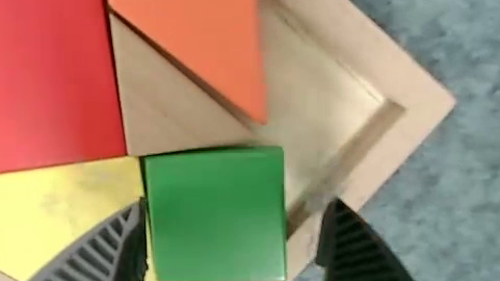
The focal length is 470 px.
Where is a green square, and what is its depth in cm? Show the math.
Position in the image: (216, 213)
Opposite edges: (149, 220), (284, 212)
Apparent span = √((284 − 149)² + (220 − 212)²) = 135 px
Real span ≈ 3.3 cm
Depth = focal length × real span / apparent span = 470 × 3.3 / 135 = 11.5 cm
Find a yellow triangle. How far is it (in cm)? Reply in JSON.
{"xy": [24, 213], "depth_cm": 12.4}
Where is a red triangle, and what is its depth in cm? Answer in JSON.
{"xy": [14, 77], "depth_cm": 10.7}
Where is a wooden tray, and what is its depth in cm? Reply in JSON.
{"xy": [393, 104], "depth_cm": 11.9}
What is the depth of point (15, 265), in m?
0.132
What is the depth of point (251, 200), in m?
0.113
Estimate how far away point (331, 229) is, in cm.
10.8
